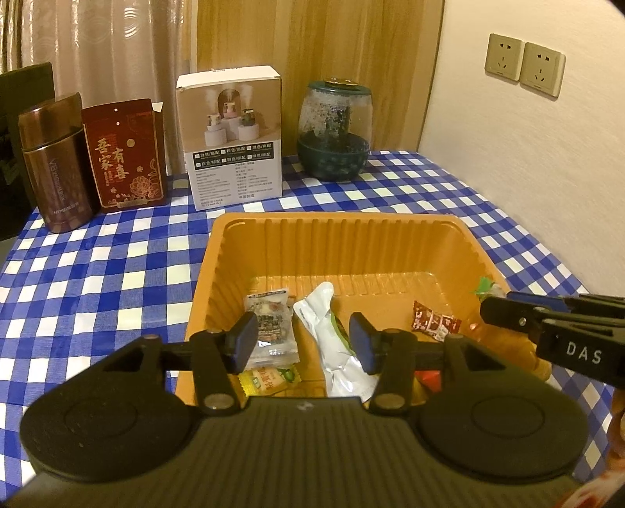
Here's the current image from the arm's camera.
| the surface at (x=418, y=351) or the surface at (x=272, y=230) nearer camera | The surface at (x=418, y=351) |
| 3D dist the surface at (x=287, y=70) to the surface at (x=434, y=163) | 39.6 cm |
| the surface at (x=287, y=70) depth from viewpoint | 44.3 cm |
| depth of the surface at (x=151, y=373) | 6.8 cm |
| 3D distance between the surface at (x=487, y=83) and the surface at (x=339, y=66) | 29.8 cm |
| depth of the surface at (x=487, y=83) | 42.2 cm |
